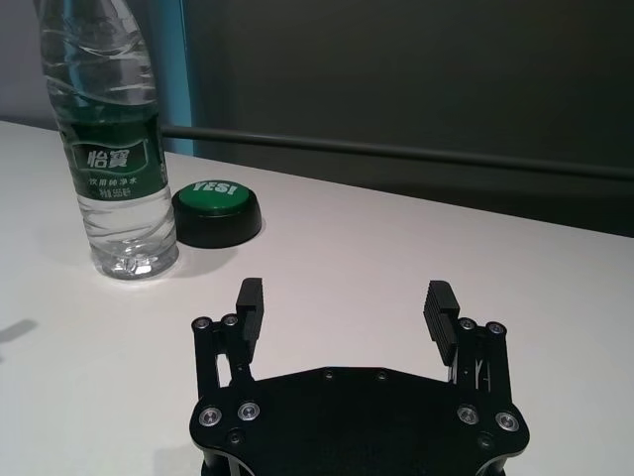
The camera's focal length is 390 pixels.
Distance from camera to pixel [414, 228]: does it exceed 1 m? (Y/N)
N
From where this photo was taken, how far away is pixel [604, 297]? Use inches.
Somewhere near 12.5 in.
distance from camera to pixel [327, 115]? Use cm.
Maybe 83.5 cm.
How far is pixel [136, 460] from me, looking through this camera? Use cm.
Roughly 18.3 cm from the viewpoint.
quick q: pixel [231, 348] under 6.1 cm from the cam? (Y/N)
N
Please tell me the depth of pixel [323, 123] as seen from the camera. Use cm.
It's roughly 84.6 cm from the lens.
